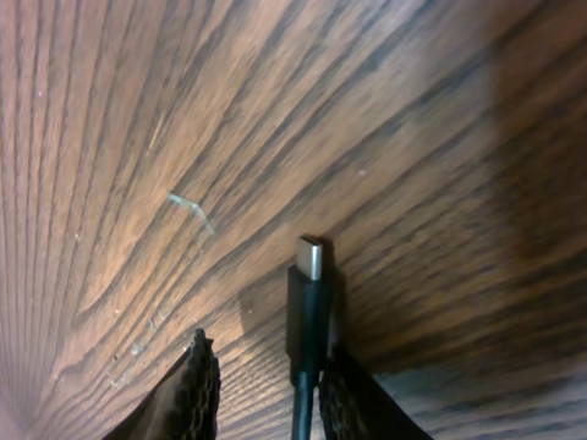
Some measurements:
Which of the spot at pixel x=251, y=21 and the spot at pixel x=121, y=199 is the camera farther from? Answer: spot at pixel x=121, y=199
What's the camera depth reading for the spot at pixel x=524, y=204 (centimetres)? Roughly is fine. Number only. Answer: 6
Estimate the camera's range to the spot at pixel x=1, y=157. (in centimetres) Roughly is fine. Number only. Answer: 14
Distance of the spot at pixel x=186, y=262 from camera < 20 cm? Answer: yep
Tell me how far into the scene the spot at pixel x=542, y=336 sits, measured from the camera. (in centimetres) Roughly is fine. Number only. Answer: 7
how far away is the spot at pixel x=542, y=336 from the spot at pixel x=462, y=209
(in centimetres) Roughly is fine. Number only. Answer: 3
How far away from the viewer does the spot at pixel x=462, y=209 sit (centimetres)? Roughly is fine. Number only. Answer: 7
